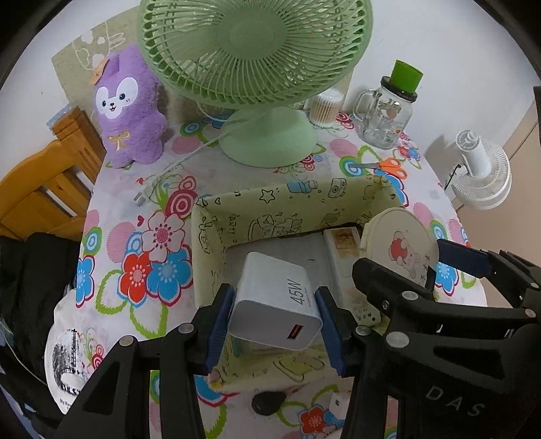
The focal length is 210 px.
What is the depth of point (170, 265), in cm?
24.0
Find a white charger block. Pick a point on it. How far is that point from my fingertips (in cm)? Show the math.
Where the fingertips would meet: at (272, 289), depth ≈ 13.1 cm
White charger block: at (275, 310), depth ≈ 9.2 cm
Ahead = object depth - fingertip depth = 9.2 - 13.1 = -3.9 cm
Right of the fingertips ≈ 0.1 cm
Down from the fingertips ≈ 0.0 cm
Straight-line distance = √(ahead² + right² + down²) = √((-3.9)² + 0.1² + 0.0²) = 3.9 cm
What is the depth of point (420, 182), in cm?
32.7
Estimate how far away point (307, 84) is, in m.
0.165
